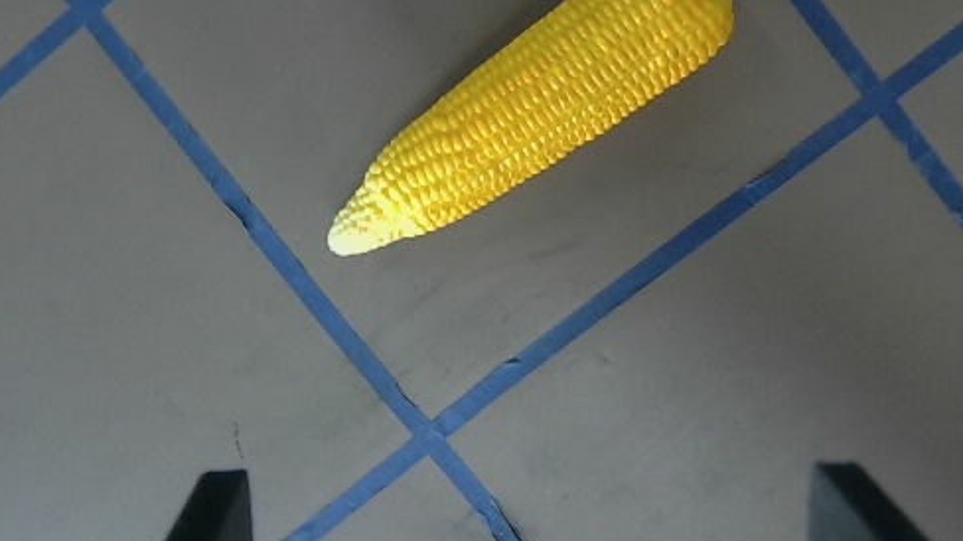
Q: What's the planar correction from the current tool axis to the yellow corn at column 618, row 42 in centimetres?
A: 4.9 centimeters to the right, then 8.1 centimeters up
Q: If the end effector travels 10 centimeters straight along where it's pointed, does it stop short of the yellow corn?
A: yes
